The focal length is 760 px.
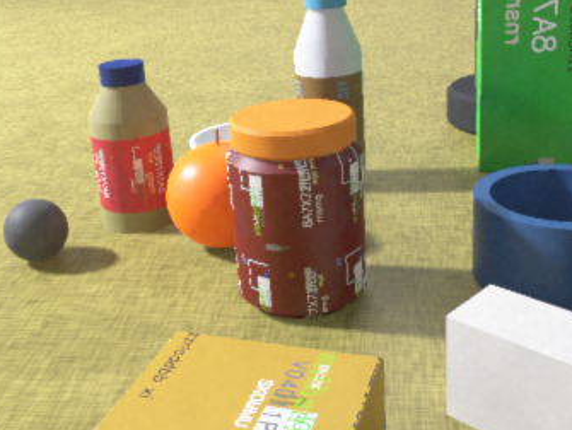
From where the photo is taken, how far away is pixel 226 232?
18.00 inches

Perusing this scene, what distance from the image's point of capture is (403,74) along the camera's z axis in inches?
35.45

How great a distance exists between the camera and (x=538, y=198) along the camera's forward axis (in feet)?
1.47

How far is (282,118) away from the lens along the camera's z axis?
0.38 metres

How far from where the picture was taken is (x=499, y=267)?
39.7 centimetres

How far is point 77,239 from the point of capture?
51.3cm

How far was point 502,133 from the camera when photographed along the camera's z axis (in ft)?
1.85
